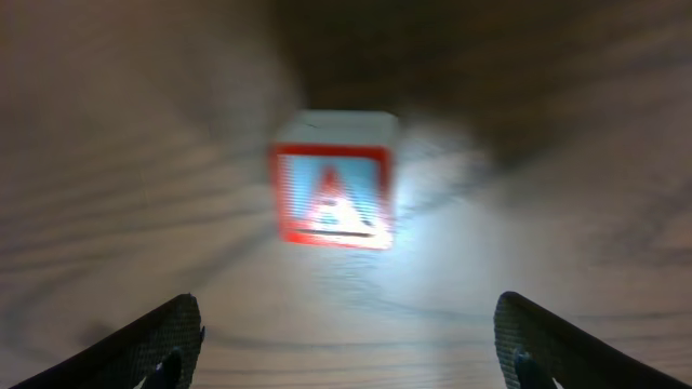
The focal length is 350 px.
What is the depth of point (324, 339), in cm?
15.9
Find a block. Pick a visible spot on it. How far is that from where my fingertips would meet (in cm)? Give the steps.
Where the fingertips would meet: pixel (342, 321), depth ≈ 9.5 cm
Block: pixel (332, 155), depth ≈ 8.5 cm
Ahead = object depth − fingertip depth = 8.5 − 9.5 = -1.0 cm
Right of the fingertips ≈ -0.2 cm
Down from the fingertips ≈ -4.4 cm
Straight-line distance = √(ahead² + right² + down²) = √((-1.0)² + (-0.2)² + (-4.4)²) = 4.5 cm
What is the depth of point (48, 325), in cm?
19.0
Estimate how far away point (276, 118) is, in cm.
11.5
